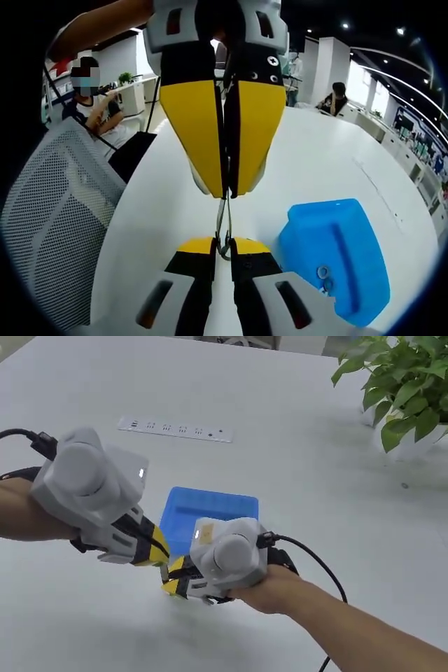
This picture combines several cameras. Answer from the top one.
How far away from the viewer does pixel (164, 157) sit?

27.9 centimetres.

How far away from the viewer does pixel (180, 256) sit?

7.5 centimetres.

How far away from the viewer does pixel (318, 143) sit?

36.9 centimetres.

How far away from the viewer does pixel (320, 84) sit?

289.5 centimetres.

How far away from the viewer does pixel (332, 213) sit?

15.2 centimetres.

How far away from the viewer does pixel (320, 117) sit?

60.6 centimetres.

